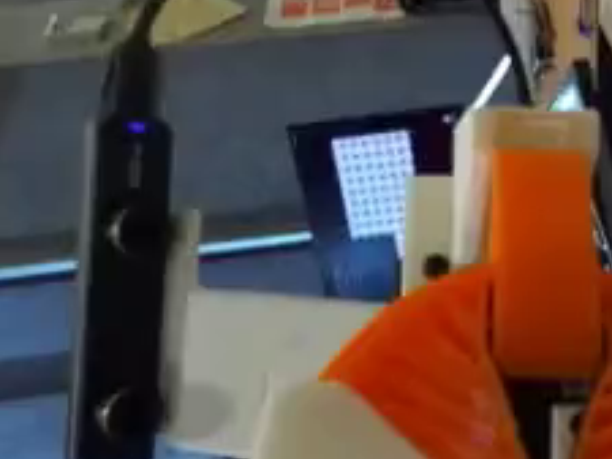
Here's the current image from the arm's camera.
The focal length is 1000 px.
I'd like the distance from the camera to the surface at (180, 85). In camera coordinates, the surface at (180, 85) has a depth of 3.48 metres.
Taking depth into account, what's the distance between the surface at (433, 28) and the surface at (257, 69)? Going straight from the surface at (433, 28) to the surface at (257, 69) covers 0.61 metres.
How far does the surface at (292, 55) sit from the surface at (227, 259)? distance from the surface at (227, 259) to the surface at (292, 55) is roughly 0.81 metres
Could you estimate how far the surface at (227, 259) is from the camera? The camera is separated from the surface at (227, 259) by 3.72 metres.
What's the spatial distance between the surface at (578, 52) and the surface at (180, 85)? The vector from the surface at (578, 52) to the surface at (180, 85) has a length of 2.11 metres.
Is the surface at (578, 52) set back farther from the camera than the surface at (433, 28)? no
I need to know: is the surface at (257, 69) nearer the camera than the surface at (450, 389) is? no
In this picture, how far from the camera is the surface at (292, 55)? Relative to the camera, the surface at (292, 55) sits at a depth of 3.34 metres.
